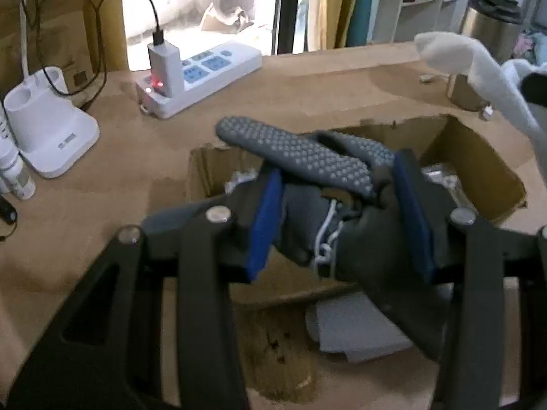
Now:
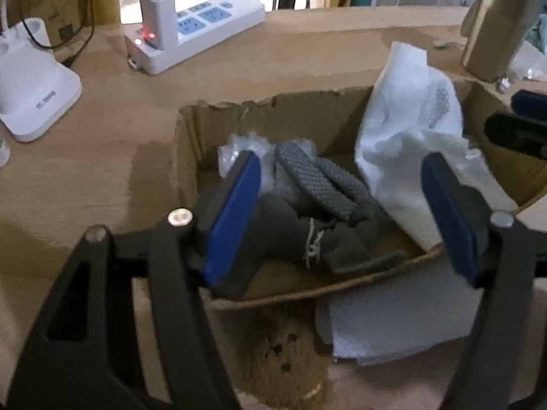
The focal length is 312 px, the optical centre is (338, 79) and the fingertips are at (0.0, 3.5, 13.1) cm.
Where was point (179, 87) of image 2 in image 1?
[187, 130]
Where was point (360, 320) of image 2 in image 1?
[343, 320]
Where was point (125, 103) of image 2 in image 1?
[140, 144]
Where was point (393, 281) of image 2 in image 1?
[372, 286]
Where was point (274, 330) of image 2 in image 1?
[271, 329]
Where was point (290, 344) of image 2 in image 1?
[284, 341]
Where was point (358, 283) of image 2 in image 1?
[343, 288]
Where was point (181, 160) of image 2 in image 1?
[193, 193]
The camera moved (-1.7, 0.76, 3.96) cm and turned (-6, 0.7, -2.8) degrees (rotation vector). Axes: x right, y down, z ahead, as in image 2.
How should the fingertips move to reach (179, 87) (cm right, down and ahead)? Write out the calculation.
Same point in image 1: (187, 130)
Lens distortion: too large to triangulate
Estimated depth ≈ 29.0 cm
Right of the camera ≈ -16.3 cm
Down from the camera ≈ 0.9 cm
From the fingertips = (right, down, depth) - fingertips = (-16.3, 0.9, 29.0) - (0.0, 3.5, 13.1) = (-16.3, -2.6, 15.9) cm
If I closed now, would that point be between the fingertips? no
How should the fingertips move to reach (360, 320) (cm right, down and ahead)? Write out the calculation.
Same point in image 1: (343, 320)
Lens distortion: too large to triangulate
Estimated depth ≈ 12.3 cm
Right of the camera ≈ 1.1 cm
Down from the camera ≈ 12.3 cm
From the fingertips = (right, down, depth) - fingertips = (1.1, 12.3, 12.3) - (0.0, 3.5, 13.1) = (1.1, 8.8, -0.8) cm
If I closed now, would that point be between the fingertips? no
